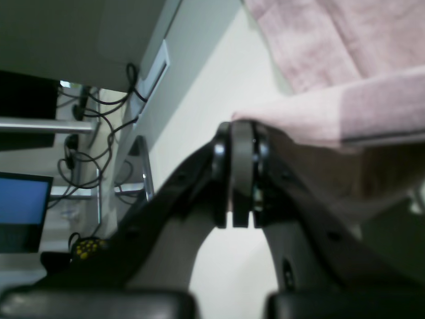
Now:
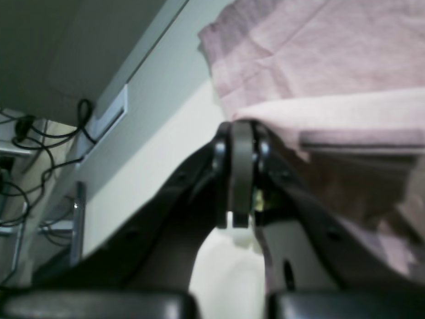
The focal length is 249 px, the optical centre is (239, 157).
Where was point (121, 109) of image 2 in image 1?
[164, 63]
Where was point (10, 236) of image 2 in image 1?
[91, 199]
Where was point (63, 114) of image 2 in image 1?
[114, 81]
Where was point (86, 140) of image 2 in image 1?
[137, 100]
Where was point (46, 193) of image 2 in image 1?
[113, 155]
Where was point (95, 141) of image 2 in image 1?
[145, 99]
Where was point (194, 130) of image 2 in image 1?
[234, 59]
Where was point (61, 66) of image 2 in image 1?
[105, 34]
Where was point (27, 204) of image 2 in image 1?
[99, 169]
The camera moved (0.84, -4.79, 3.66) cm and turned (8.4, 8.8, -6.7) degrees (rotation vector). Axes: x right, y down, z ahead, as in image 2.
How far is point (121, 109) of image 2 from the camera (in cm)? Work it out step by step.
Same point in image 1: (164, 63)
Lens distortion: small
With the camera's turn undone = (164, 63) rotated by (-8.4, -8.8, 6.7) degrees = (134, 89)
Parallax in y = 89 - 109 = -20 px
Pixels from centre = 89 - 157 = -68 px
Depth = (focal length · move down - pixels from centre · move ahead) / parallax = (249 · (-4.79) - (-68) · 3.66) / (-20) = (-1192.71 - (-248.88)) / (-20) = -943.83 / (-20) = 47.2 cm
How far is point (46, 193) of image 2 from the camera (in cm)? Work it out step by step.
Same point in image 1: (113, 155)
Lens distortion: small
With the camera's turn undone = (113, 155) rotated by (-8.4, -8.8, 6.7) degrees = (59, 175)
Parallax in y = 175 - 193 = -18 px
Pixels from centre = 175 - 157 = 18 px
Depth = (focal length · move down - pixels from centre · move ahead) / parallax = (249 · (-4.79) - 18 · 3.66) / (-18) = (-1192.71 - 65.88) / (-18) = -1258.59 / (-18) = 69.9 cm
